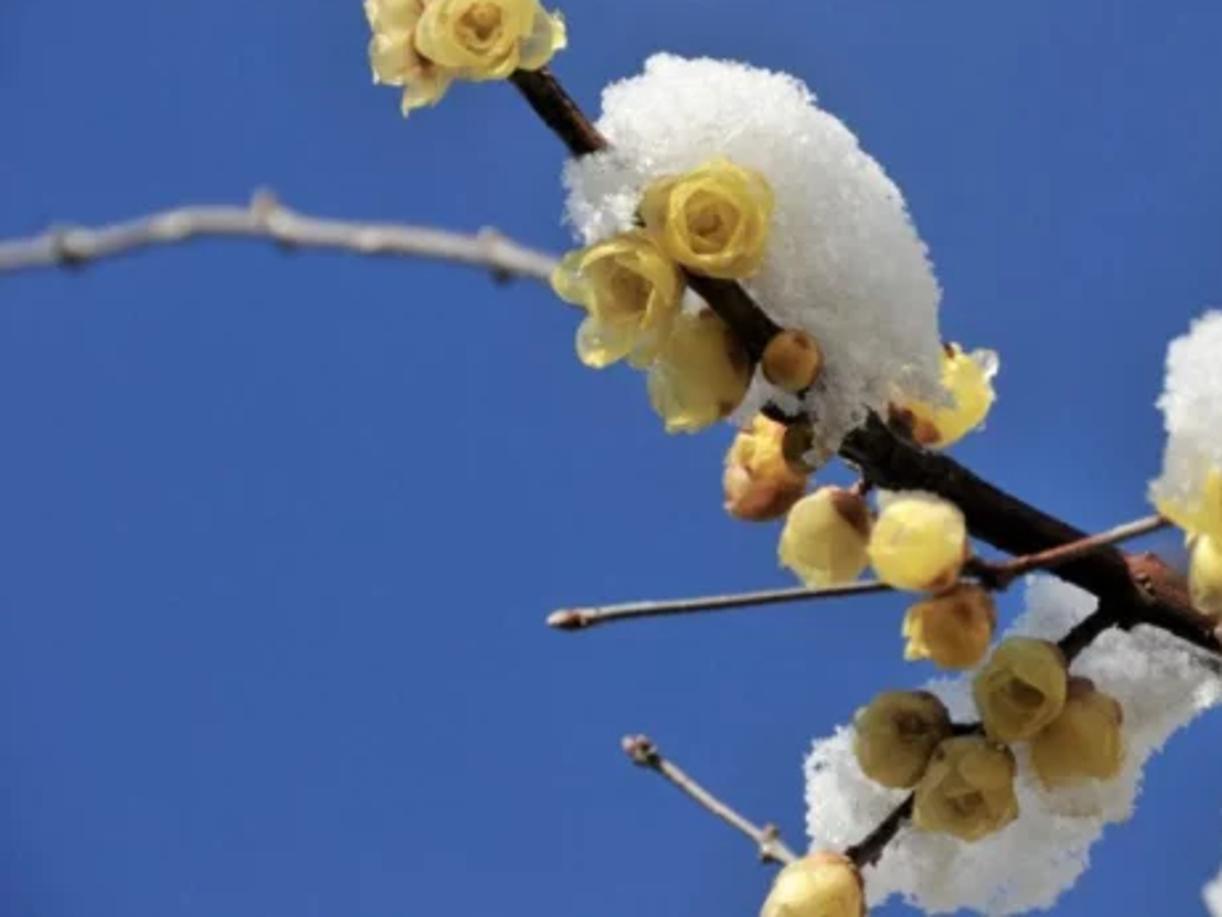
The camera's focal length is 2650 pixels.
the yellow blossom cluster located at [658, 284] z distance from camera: 14 in
